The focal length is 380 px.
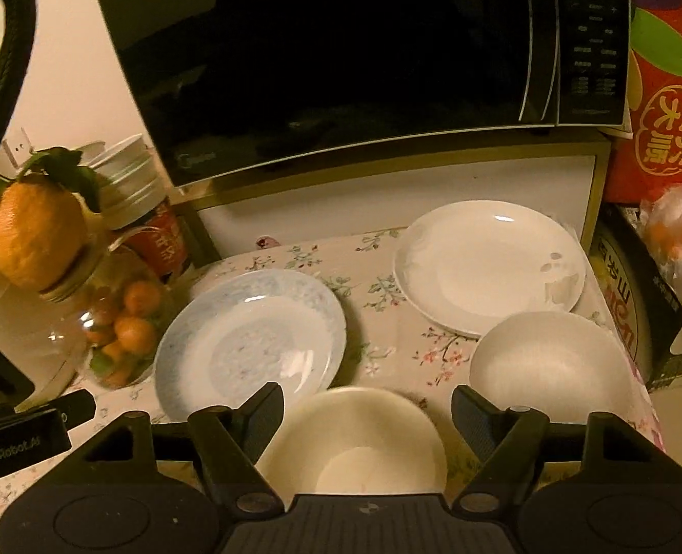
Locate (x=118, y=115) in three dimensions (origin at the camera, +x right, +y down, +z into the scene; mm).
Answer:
(-358, -260, 491)

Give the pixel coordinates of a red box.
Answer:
(676, 108)

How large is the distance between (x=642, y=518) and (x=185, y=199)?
48.0 centimetres

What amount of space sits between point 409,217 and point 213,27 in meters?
0.287

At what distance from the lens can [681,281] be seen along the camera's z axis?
13.48 inches

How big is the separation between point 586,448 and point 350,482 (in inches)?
8.03

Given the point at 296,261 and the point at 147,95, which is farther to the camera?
the point at 296,261

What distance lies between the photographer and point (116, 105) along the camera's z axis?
480 millimetres

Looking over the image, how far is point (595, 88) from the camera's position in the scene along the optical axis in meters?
0.254

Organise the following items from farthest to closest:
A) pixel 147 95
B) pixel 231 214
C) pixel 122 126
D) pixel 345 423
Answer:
1. pixel 122 126
2. pixel 231 214
3. pixel 147 95
4. pixel 345 423

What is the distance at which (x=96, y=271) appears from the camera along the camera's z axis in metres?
0.305

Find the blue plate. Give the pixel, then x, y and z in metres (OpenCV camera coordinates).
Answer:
(250, 339), at (-0.086, 0.057, 0.349)

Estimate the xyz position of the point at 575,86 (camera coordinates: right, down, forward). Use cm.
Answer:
(20.0, -17.1, 25.6)

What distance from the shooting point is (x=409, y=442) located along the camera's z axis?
21.8cm

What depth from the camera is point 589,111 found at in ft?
0.886

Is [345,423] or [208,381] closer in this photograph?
[345,423]

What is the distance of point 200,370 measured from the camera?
1.092 feet

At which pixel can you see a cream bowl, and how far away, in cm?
(358, 446), 24.7 cm

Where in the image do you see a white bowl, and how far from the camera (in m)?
(547, 364), 0.253 m

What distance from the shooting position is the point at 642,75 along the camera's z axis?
334 millimetres

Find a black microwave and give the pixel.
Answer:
[342,52]

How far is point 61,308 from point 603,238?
78.9 cm

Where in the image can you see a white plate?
(491, 267)
